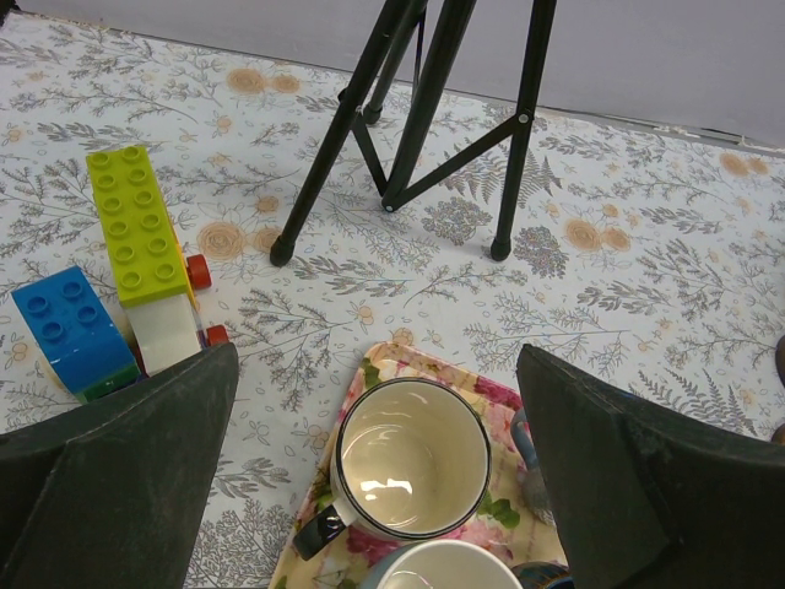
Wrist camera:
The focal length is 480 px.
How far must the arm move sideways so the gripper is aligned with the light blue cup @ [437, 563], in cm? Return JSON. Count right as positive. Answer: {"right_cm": 3.0}
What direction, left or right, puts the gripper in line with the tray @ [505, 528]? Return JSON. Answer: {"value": "right"}
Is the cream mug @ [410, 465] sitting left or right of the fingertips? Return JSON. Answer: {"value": "right"}
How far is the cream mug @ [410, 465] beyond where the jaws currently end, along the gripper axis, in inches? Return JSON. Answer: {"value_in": 1.9}
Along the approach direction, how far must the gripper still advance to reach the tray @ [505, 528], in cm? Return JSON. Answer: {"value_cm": 1.2}
